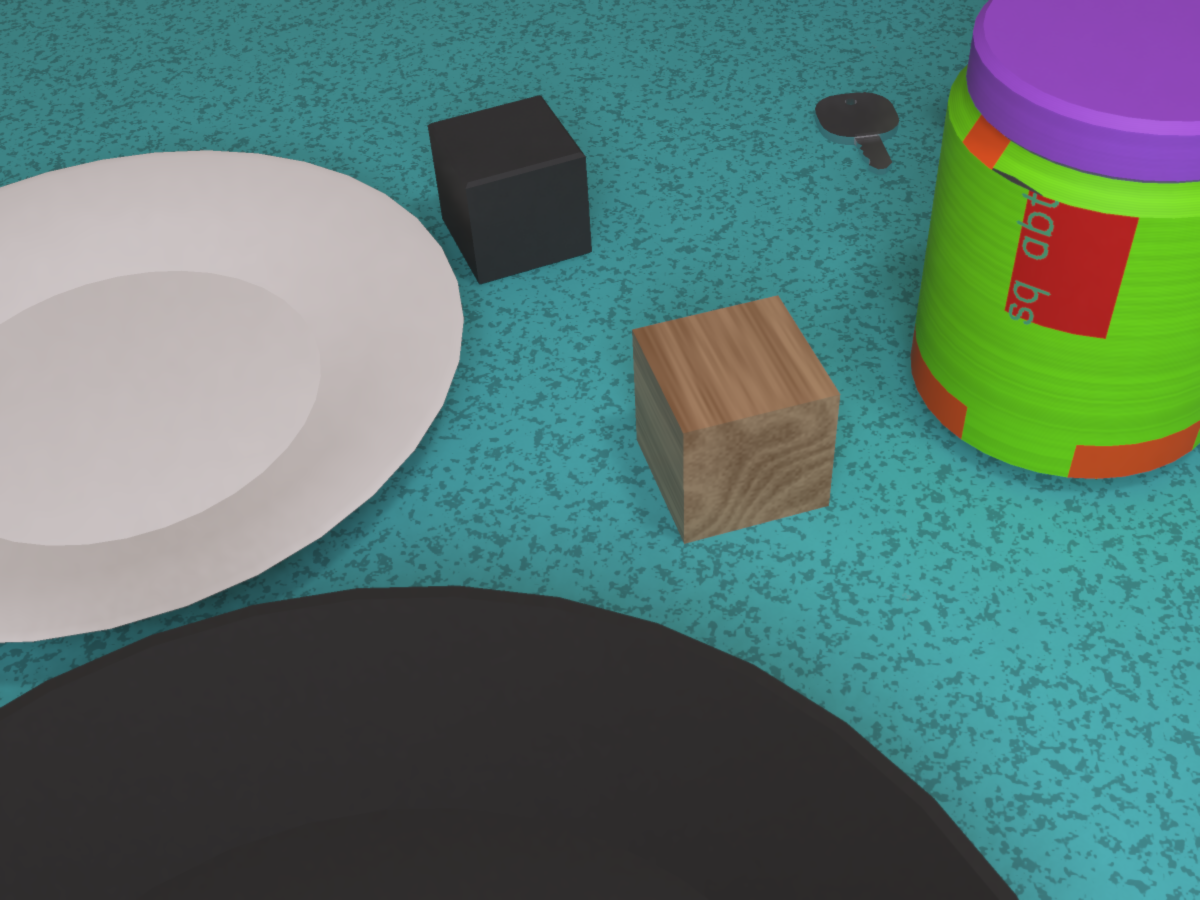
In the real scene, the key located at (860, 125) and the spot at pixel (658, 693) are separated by 26.2 cm, point to point.
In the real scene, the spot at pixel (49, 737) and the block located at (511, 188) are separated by 20.4 cm, point to point.
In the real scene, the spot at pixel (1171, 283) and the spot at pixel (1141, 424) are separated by 4.4 cm, point to point.
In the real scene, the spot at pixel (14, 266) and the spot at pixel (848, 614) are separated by 27.3 cm, point to point.
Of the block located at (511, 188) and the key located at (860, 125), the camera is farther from the key.
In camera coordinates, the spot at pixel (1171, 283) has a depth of 30.3 cm.
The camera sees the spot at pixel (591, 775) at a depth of 28.4 cm.
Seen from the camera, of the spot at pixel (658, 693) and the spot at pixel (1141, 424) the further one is the spot at pixel (1141, 424).
